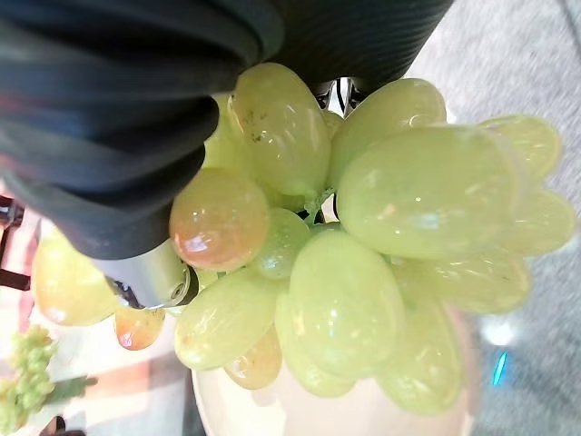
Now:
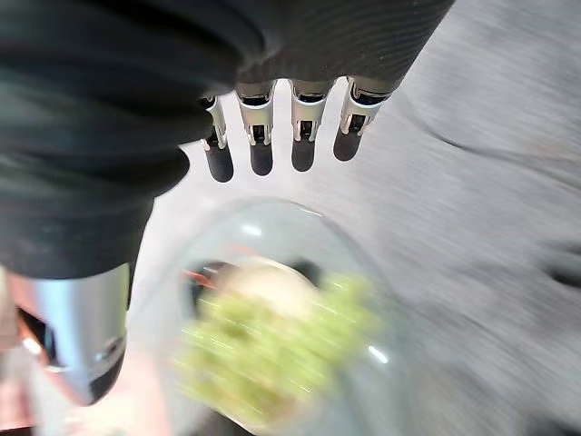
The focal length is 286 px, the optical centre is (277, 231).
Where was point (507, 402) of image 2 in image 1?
out of view
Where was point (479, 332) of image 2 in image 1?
[568, 414]
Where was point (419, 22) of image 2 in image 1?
on the gripper
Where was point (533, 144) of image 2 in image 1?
out of view
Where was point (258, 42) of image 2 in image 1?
on the gripper
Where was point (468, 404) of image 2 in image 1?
out of view
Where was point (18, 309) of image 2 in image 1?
on the gripper
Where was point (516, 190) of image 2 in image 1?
out of view
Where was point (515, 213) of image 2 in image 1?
out of view
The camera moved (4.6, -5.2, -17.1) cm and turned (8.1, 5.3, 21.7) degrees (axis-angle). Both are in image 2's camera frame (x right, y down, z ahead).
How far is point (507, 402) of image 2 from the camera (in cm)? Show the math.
Same point in image 1: out of view, so can't triangulate
Estimated depth ≈ 53.9 cm
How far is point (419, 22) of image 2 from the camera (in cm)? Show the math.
Same point in image 1: it moves with the camera, so can't triangulate
Estimated depth ≈ 6.7 cm
